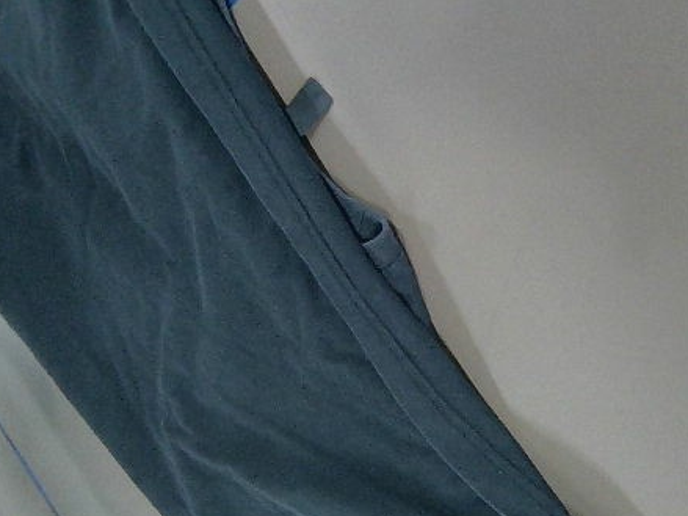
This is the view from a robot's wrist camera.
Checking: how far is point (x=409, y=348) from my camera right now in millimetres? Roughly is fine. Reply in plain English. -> The distance between the lens and point (x=409, y=348) is 368 mm.
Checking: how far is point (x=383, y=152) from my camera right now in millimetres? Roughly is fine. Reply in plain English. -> The distance between the lens and point (x=383, y=152) is 343 mm.
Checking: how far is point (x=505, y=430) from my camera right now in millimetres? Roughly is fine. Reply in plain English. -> The distance between the lens and point (x=505, y=430) is 351 mm.
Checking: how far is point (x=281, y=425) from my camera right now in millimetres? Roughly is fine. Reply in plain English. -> The distance between the lens and point (x=281, y=425) is 453 mm.
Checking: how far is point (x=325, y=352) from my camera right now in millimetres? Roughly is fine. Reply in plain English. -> The distance between the lens and point (x=325, y=352) is 407 mm.
